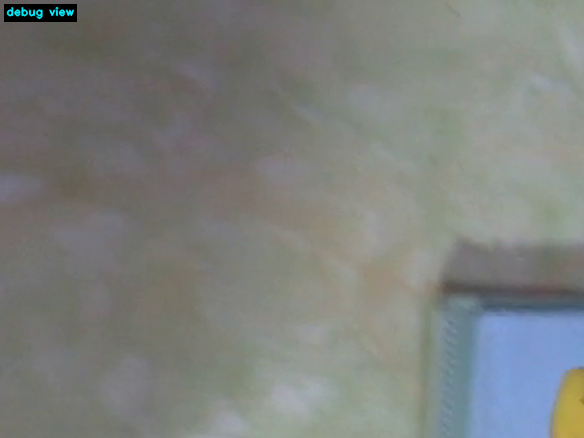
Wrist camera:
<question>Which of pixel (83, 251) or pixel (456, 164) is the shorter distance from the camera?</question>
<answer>pixel (83, 251)</answer>
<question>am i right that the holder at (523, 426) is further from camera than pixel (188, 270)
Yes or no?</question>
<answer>yes</answer>
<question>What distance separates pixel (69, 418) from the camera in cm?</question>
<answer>17.2 cm</answer>
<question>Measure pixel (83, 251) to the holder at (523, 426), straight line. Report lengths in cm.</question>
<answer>14.1 cm</answer>
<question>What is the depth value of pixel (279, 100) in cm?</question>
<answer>19.2 cm</answer>
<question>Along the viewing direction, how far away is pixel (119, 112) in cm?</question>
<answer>17.3 cm</answer>
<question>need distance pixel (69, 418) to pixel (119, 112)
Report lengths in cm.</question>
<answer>8.0 cm</answer>
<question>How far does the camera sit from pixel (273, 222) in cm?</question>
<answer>19.2 cm</answer>
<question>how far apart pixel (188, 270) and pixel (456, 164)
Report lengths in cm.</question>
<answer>9.1 cm</answer>
